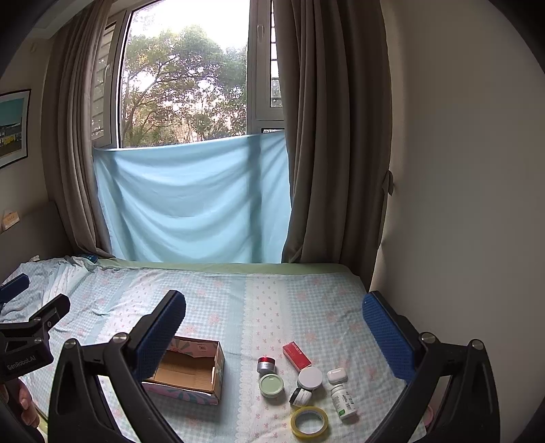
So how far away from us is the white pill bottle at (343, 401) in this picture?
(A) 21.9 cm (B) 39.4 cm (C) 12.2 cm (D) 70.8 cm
B
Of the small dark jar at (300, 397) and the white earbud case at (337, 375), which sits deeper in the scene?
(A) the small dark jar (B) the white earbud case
B
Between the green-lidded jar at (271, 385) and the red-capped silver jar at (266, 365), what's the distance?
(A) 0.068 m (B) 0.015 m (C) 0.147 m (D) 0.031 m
A
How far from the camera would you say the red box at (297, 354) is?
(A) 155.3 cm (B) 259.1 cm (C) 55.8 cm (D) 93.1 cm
C
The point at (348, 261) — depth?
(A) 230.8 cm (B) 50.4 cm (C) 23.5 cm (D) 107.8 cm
D
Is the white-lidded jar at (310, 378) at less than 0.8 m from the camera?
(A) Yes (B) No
A
